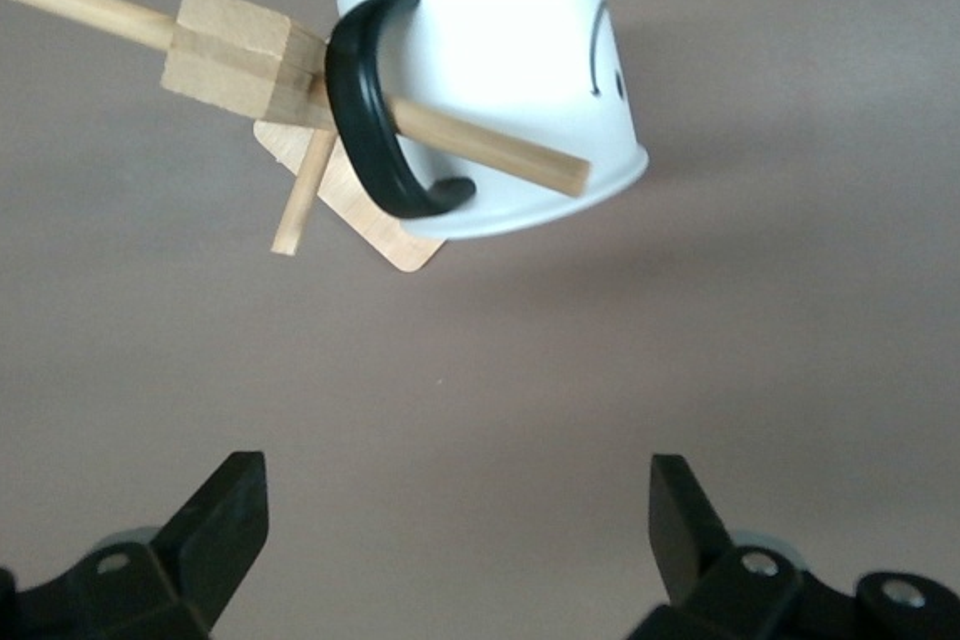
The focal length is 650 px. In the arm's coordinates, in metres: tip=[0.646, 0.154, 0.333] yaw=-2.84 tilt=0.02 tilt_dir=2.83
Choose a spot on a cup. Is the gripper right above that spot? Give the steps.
Cup: at (479, 22)
Spot straight below the gripper: (481, 282)
Error right in the image ~ 0.006 m
Error up in the image ~ 0.122 m
Image right, in the arm's axes = (cos(yaw), sin(yaw)) = (cos(-2.84), sin(-2.84)) = (-0.955, -0.297)
Image up, in the arm's axes = (-sin(yaw), cos(yaw)) = (0.297, -0.955)
Move = error right * image right + error up * image up = 0.006 * (-0.955, -0.297) + 0.122 * (0.297, -0.955) = (0.031, -0.118) m
New position = tip + move = (0.646, 0.154) + (0.031, -0.118) = (0.677, 0.036) m
Distance to move = sqrt(0.031**2 + (-0.118)**2) = 0.122 m
Lined up (within 0.02 m)? 0.122 >= 0.02, so no
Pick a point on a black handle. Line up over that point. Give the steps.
Black handle: at (358, 110)
Spot straight below the gripper: (481, 282)
Error right in the image ~ -0.023 m
Error up in the image ~ 0.096 m
Image right, in the arm's axes = (cos(yaw), sin(yaw)) = (cos(-2.84), sin(-2.84)) = (-0.955, -0.297)
Image up, in the arm's axes = (-sin(yaw), cos(yaw)) = (0.297, -0.955)
Move = error right * image right + error up * image up = -0.023 * (-0.955, -0.297) + 0.096 * (0.297, -0.955) = (0.050, -0.085) m
New position = tip + move = (0.646, 0.154) + (0.050, -0.085) = (0.696, 0.069) m
Distance to move = sqrt(0.050**2 + (-0.085)**2) = 0.099 m
Already lined up (within 0.02 m)? 0.099 >= 0.02, so no
